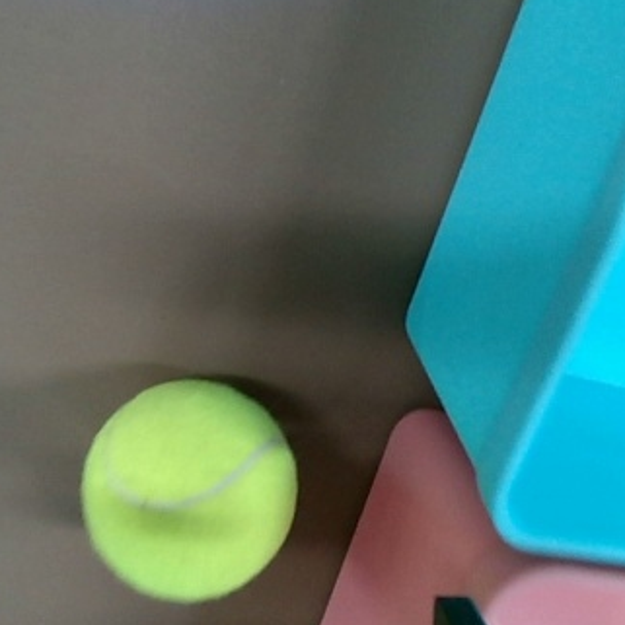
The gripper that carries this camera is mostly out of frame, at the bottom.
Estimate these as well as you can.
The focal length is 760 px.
Input: Tell me the gap between the fingertips and the ball. Report lengths in cm.
Output: Something like 5.3 cm.
